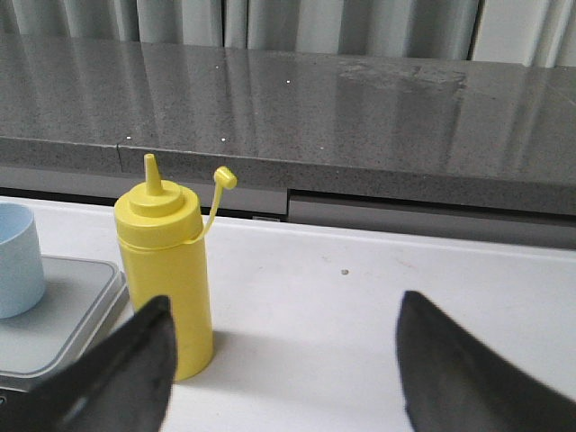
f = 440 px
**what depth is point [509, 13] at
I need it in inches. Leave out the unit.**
38.5

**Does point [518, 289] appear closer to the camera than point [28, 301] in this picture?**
No.

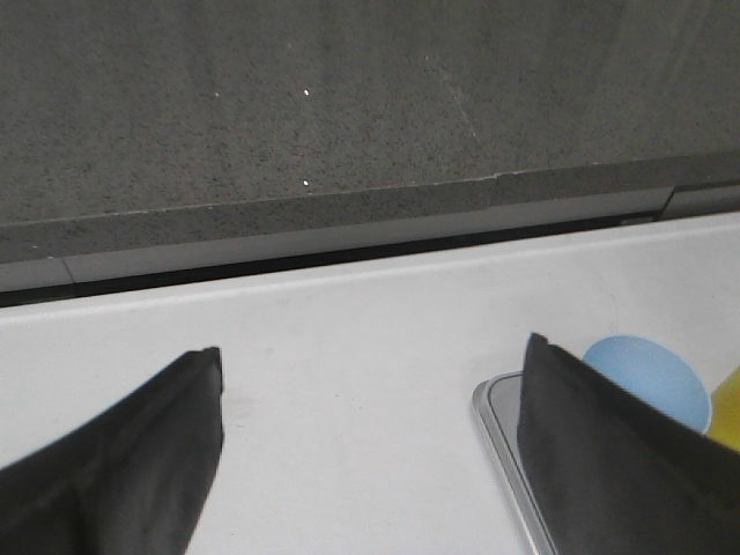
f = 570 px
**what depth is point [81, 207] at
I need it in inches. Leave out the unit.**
17.6

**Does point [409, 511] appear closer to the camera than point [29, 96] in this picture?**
Yes.

